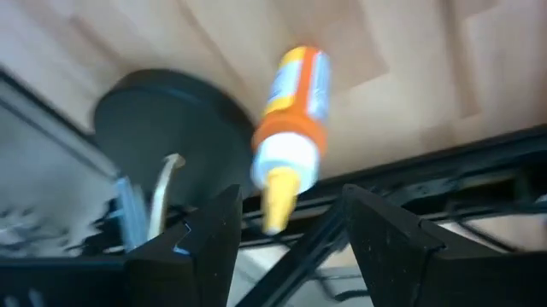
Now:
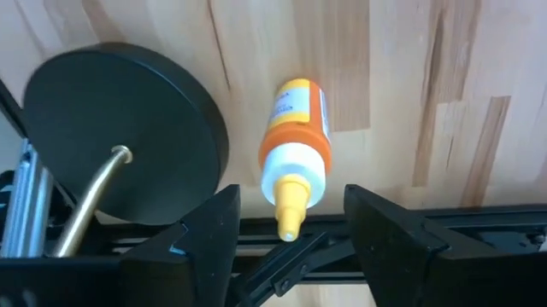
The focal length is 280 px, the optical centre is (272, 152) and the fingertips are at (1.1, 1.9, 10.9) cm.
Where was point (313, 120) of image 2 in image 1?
[297, 102]
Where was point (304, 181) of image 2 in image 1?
[291, 171]
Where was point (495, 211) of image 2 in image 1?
out of view
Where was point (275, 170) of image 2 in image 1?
[262, 166]
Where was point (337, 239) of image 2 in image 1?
[391, 188]
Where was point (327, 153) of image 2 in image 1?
[315, 134]
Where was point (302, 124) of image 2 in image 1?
[283, 111]
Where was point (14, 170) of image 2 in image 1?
[116, 194]
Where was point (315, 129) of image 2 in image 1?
[298, 112]
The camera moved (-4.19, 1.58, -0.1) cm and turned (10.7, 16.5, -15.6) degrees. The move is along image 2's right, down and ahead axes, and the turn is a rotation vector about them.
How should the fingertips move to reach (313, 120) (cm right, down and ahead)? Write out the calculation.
Match in image 1: (297, 102)
Lens distortion: small
Without the rotation = (297, 102) rotated by (-10.7, -16.5, 15.6) degrees = (222, 152)
Shift in x = 222 − 313 = -91 px
Pixels from centre = 222 − 272 = -50 px
Depth = (focal length × move right − pixels from centre × move ahead) ÷ shift = (280 × (-4.19) − (-50) × (-0.1)) ÷ (-91) = (-1173.2 − 5) ÷ (-91) = -1178.2 ÷ (-91) = 12.9 cm
Right of the camera = (x − centre x) × depth ÷ focal length = (313 − 272) × 12.9 ÷ 280 = 1.9 cm
Down from the camera = (y − centre y) × depth ÷ focal length = (120 − 152) × 12.9 ÷ 280 = -1.5 cm
From the fingertips = (right, down, depth) − fingertips = (1.9, -1.5, 12.9) − (1.1, 1.9, 10.9) = (0.8, -3.4, 2.0) cm
Between the fingers? no
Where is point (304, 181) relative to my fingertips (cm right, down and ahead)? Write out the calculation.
Match in image 1: (291, 171)
Lens distortion: small
Without the rotation = (291, 171) rotated by (-10.7, -16.5, 15.6) degrees = (196, 219)
Shift in x = 196 − 304 = -108 px
Pixels from centre = 196 − 272 = -76 px
Depth = (focal length × move right − pixels from centre × move ahead) ÷ shift = (280 × (-4.19) − (-76) × (-0.1)) ÷ (-108) = (-1173.2 − 7.6) ÷ (-108) = -1180.8 ÷ (-108) = 10.9 cm
Right of the camera = (x − centre x) × depth ÷ focal length = (304 − 272) × 10.9 ÷ 280 = 1.2 cm
Down from the camera = (y − centre y) × depth ÷ focal length = (181 − 152) × 10.9 ÷ 280 = 1.1 cm
From the fingertips = (right, down, depth) − fingertips = (1.2, 1.1, 10.9) − (1.1, 1.9, 10.9) = (0.1, -0.8, 0.0) cm
Between the fingers? yes
